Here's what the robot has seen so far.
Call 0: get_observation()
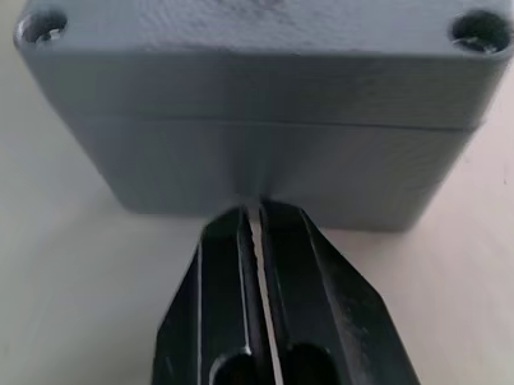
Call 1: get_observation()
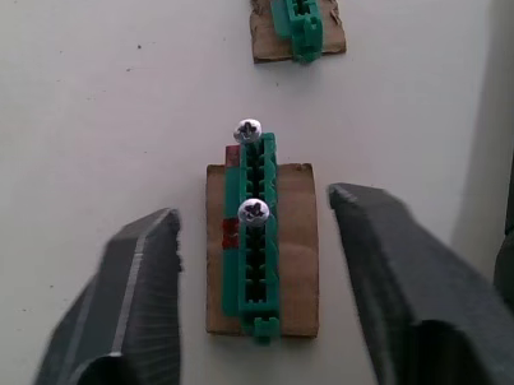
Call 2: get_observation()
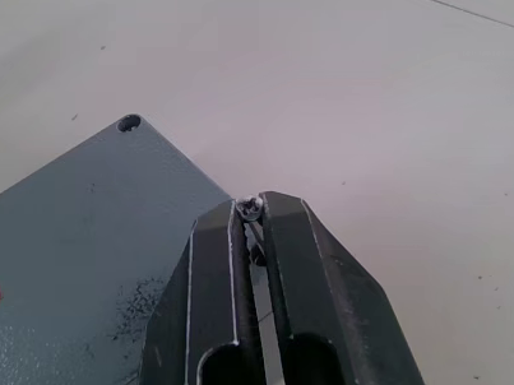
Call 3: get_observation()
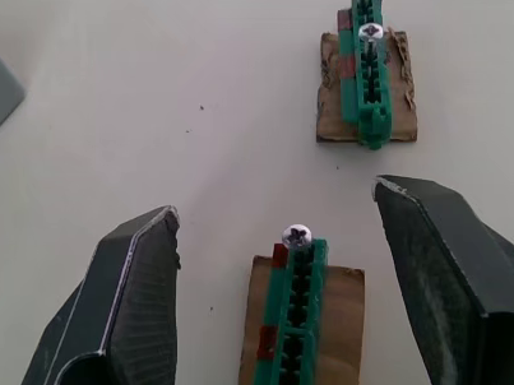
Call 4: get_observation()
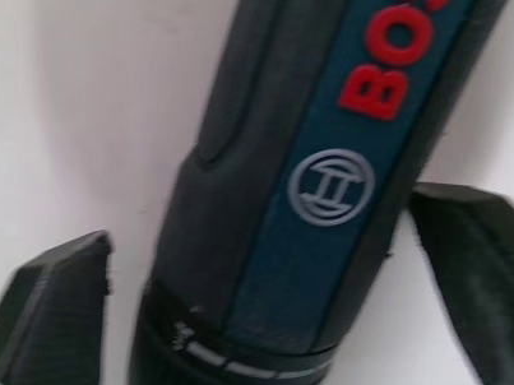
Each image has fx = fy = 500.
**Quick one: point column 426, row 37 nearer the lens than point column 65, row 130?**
Yes.

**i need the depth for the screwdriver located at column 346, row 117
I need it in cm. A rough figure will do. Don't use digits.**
Seven centimetres.

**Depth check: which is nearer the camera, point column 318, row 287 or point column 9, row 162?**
Point column 318, row 287.

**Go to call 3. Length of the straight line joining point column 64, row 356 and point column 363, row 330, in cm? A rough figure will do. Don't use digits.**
Seven centimetres.

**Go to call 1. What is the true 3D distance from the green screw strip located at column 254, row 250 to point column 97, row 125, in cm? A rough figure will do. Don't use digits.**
Six centimetres.

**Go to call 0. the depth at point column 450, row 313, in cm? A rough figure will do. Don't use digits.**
Ten centimetres.

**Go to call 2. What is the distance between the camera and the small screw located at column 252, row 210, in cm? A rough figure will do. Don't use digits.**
Eleven centimetres.

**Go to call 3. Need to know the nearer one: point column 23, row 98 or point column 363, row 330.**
Point column 363, row 330.

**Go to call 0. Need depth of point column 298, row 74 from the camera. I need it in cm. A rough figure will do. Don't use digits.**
Seven centimetres.

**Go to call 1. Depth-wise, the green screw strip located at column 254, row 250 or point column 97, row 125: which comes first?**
The green screw strip located at column 254, row 250.

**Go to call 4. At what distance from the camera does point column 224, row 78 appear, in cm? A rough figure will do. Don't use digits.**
Eight centimetres.

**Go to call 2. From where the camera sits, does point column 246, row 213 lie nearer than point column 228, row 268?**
No.

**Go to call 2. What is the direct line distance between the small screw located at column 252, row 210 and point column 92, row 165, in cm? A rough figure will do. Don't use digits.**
Six centimetres.

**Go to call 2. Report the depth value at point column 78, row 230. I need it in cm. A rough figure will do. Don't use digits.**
Thirteen centimetres.

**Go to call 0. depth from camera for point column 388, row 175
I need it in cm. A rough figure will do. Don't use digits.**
Nine centimetres.

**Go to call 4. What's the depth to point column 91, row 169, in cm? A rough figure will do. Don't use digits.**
Eleven centimetres.

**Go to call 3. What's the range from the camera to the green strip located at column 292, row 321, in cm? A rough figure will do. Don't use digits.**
Eleven centimetres.

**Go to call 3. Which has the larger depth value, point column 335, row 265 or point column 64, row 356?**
Point column 335, row 265.

